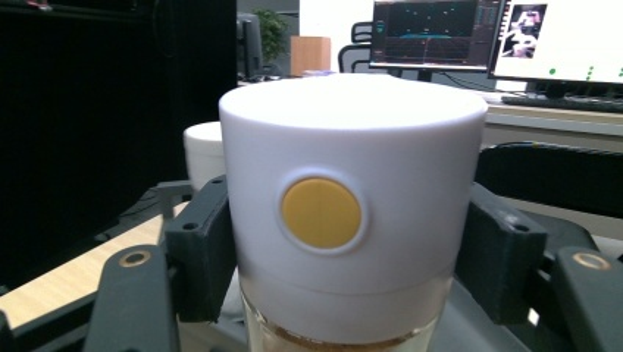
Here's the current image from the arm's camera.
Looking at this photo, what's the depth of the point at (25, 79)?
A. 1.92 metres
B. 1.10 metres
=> B
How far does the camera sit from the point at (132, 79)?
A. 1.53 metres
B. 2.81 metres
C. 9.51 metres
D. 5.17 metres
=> A
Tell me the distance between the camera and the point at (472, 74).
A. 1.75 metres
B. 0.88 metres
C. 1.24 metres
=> A
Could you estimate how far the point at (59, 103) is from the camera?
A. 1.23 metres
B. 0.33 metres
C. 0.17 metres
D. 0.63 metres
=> A
